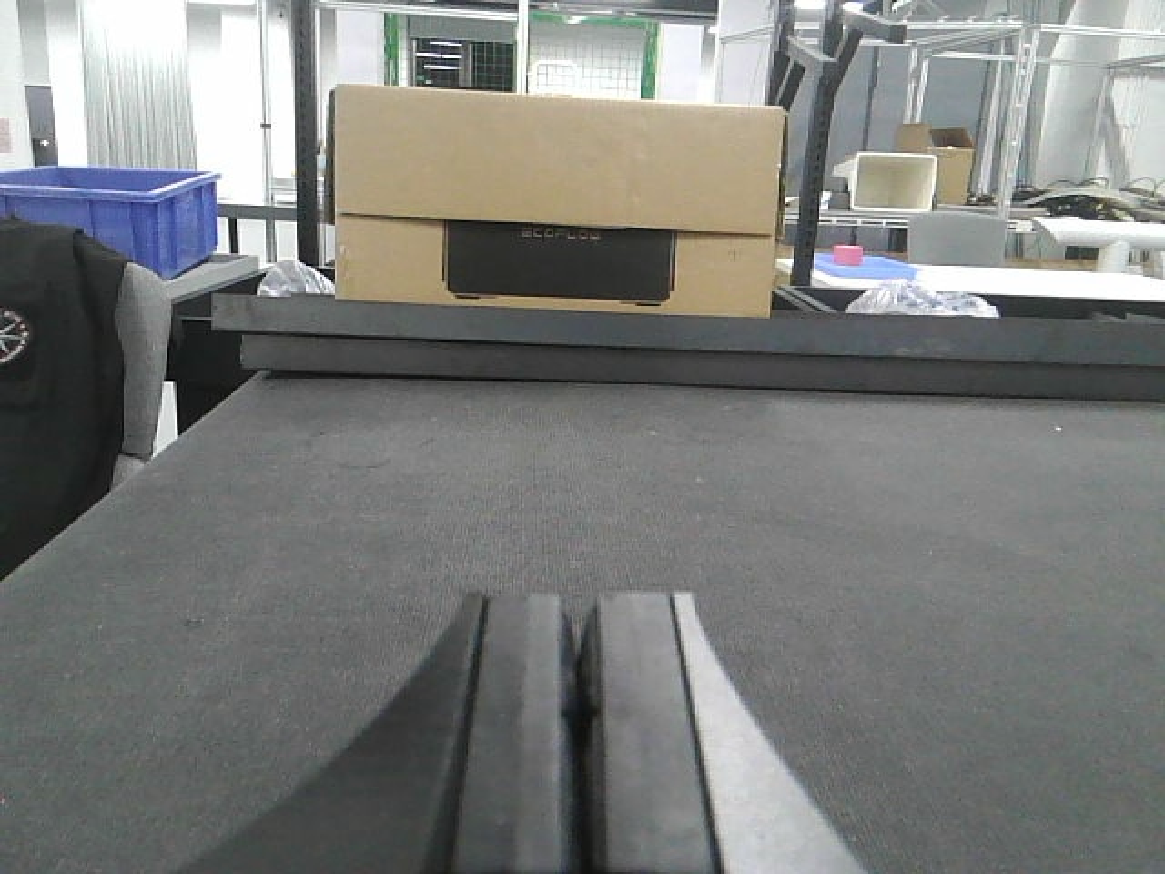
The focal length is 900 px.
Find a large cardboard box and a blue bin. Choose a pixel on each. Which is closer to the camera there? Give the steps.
Large cardboard box: pixel (556, 203), depth ≈ 93.5 cm
Blue bin: pixel (130, 210), depth ≈ 147.6 cm
Depths: 93.5 < 147.6
Closer: large cardboard box
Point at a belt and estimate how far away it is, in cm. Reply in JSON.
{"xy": [729, 490], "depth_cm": 64.2}
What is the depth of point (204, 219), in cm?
171.4
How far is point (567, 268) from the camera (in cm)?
95.1
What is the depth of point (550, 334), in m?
0.93
